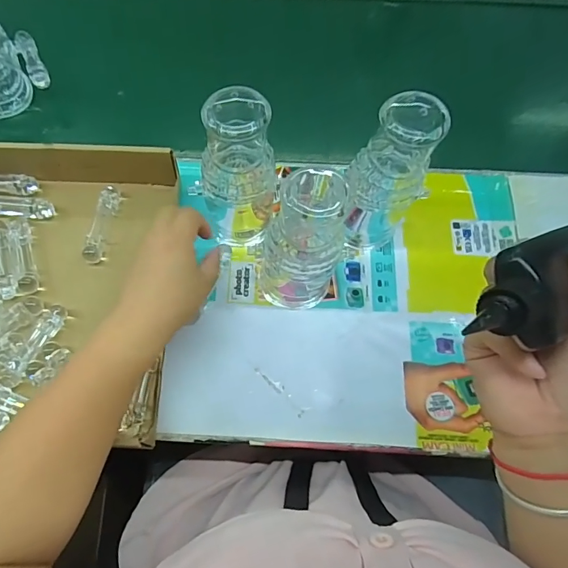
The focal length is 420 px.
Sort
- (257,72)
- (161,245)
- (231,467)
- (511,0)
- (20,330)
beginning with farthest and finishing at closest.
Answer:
1. (257,72)
2. (511,0)
3. (231,467)
4. (20,330)
5. (161,245)

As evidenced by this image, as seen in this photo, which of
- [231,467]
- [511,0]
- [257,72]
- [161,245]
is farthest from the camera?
[257,72]

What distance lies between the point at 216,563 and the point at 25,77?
595 mm

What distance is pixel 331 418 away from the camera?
0.43 m

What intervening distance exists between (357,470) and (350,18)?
677 mm

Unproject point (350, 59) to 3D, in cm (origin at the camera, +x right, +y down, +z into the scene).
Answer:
(10.8, -37.7, 76.2)

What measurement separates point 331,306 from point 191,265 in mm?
184

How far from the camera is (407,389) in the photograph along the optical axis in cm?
45.1

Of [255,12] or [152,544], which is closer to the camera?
[152,544]

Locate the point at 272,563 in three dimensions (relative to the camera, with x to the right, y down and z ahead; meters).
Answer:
(-0.007, 0.165, 0.238)

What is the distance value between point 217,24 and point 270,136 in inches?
8.39

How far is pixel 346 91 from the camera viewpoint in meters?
0.80

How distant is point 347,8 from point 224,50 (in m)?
0.23

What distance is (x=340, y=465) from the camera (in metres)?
0.47

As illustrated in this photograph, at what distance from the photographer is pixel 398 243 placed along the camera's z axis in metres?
0.51

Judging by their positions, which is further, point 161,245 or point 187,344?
point 187,344

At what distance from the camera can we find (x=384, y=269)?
1.636 ft

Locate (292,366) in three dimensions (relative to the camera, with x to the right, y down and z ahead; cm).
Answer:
(0.8, 8.9, 44.7)

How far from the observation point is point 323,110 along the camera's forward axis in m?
0.83

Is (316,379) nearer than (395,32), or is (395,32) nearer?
(316,379)

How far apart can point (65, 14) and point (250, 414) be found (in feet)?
2.25

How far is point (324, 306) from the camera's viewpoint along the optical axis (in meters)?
0.48

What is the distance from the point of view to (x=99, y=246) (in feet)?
1.51
